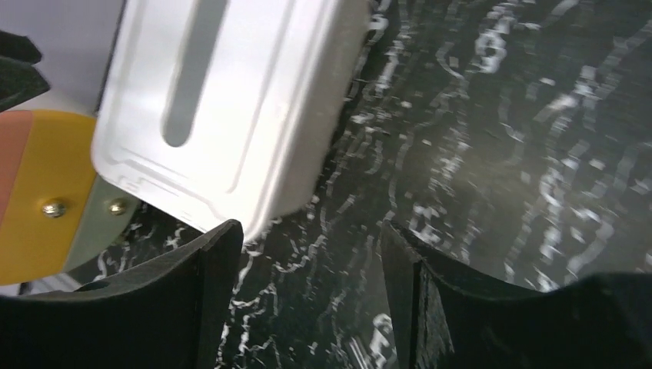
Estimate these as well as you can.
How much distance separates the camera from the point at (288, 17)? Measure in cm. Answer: 25.4 cm.
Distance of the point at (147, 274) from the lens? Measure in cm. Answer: 8.4 cm.
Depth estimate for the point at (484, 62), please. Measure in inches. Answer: 13.5 in.
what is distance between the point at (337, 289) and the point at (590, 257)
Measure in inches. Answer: 10.1 in.
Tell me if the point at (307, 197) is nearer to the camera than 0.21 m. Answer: No.
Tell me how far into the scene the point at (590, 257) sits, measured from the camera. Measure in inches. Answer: 12.1 in.
